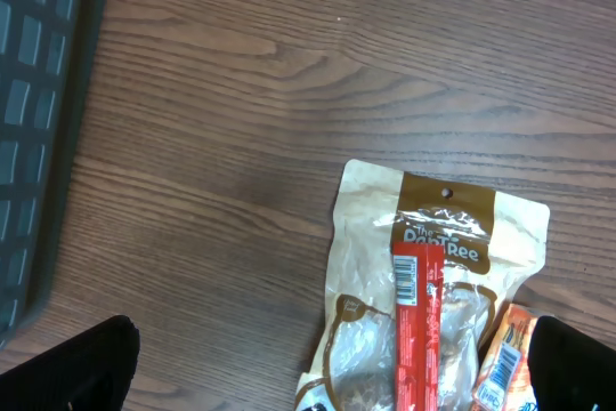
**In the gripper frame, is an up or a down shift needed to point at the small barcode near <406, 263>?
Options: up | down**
down

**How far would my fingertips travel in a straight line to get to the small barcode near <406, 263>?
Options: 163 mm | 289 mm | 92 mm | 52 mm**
163 mm

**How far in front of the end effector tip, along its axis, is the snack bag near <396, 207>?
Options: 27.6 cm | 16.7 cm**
16.7 cm

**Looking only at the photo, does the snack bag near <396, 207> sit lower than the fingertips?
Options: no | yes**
no

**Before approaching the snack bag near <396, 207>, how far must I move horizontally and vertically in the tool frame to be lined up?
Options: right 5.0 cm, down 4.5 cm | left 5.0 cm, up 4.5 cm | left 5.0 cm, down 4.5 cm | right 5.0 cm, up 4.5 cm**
right 5.0 cm, down 4.5 cm

